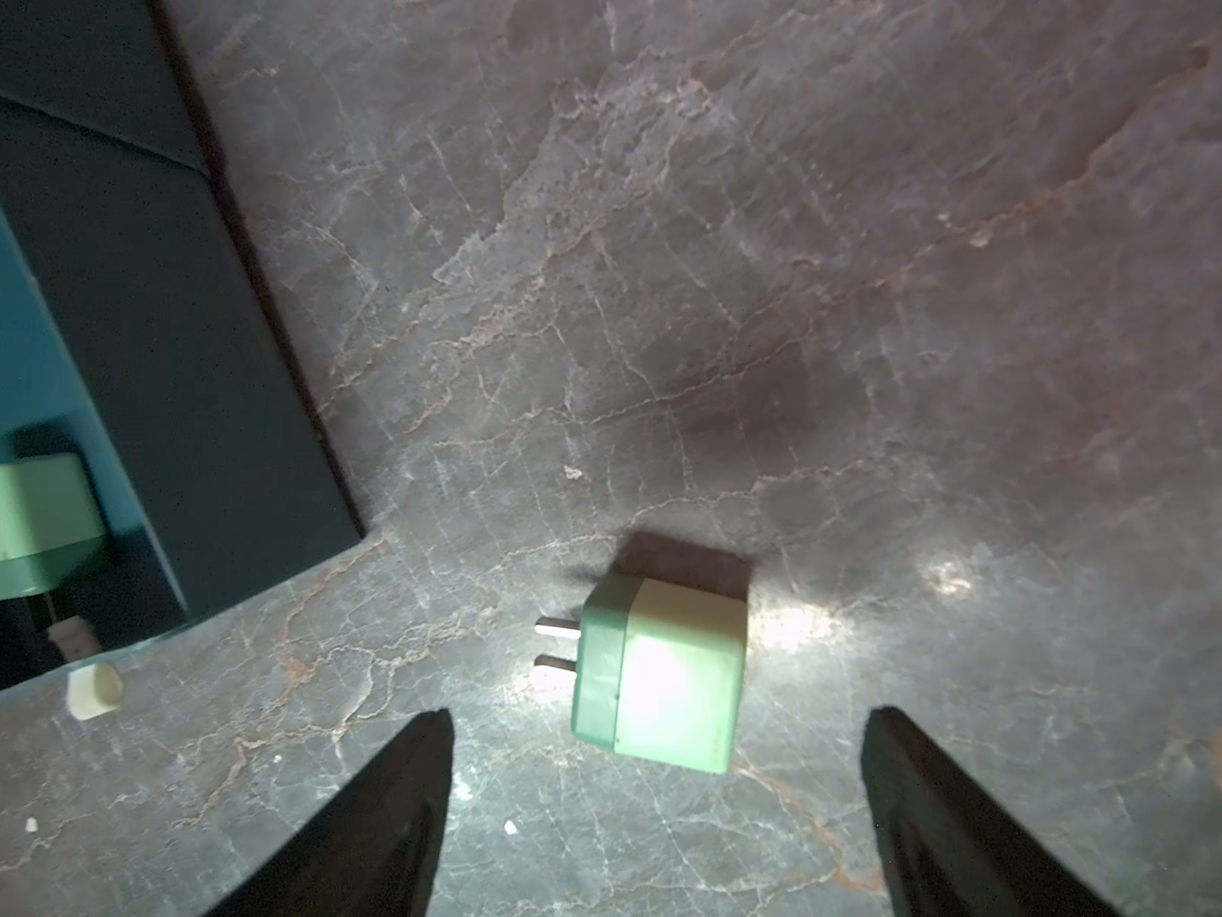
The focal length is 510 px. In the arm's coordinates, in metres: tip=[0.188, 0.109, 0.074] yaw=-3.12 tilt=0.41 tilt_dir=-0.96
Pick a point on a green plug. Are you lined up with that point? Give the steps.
Green plug: pixel (661, 638)
Spot straight below the gripper: (690, 636)
Error right in the image ≈ -0.007 m
Error up in the image ≈ -0.001 m
Image right, in the arm's axes = (cos(yaw), sin(yaw)) = (cos(-3.12), sin(-3.12)) = (-1.000, -0.022)
Image up, in the arm's axes = (-sin(yaw), cos(yaw)) = (0.022, -1.000)
Move = error right * image right + error up * image up = -0.007 * (-1.000, -0.022) + (-0.001) * (0.022, -1.000) = (0.007, 0.001) m
New position = tip + move = (0.188, 0.109) + (0.007, 0.001) = (0.195, 0.110) m
Length of the move = sqrt(0.007^2 + 0.001^2) = 0.007 m
Lined up (within 0.02 m)? 0.007 < 0.02, so yes
